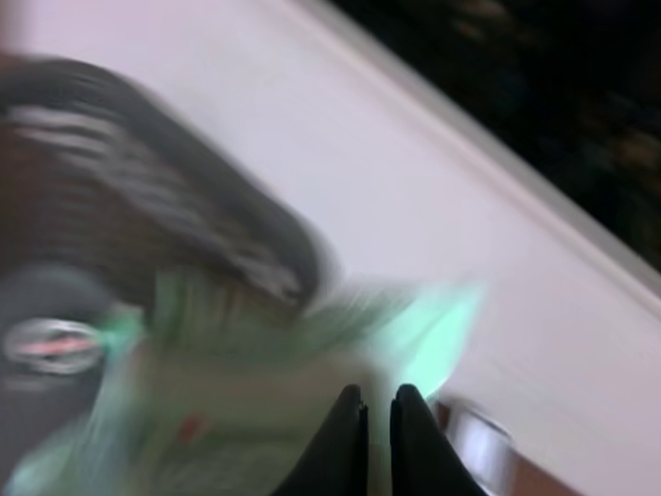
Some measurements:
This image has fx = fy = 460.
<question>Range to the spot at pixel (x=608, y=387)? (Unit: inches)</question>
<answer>Close to 22.8 in.</answer>
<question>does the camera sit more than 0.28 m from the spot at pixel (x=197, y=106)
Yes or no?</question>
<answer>Yes.</answer>
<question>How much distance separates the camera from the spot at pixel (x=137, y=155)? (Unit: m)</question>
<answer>It's 0.465 m away.</answer>
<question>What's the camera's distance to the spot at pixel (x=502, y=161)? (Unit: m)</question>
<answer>The spot at pixel (x=502, y=161) sits about 0.487 m away.</answer>
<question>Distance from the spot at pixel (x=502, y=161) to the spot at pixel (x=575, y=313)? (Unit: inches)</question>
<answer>The distance is about 8.4 in.</answer>
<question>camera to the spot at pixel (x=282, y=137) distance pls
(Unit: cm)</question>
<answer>The spot at pixel (x=282, y=137) sits about 53.8 cm away.</answer>
